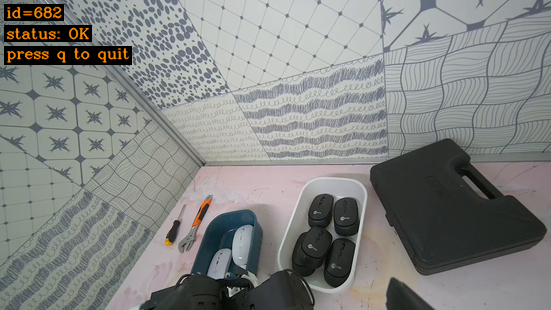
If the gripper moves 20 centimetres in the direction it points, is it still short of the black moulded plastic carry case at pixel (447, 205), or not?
Yes
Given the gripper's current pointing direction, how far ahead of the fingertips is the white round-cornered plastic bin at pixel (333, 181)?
40.1 centimetres
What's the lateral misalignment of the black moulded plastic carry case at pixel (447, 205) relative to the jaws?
Right: 29.0 centimetres
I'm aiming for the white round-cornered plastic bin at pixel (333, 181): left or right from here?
Right
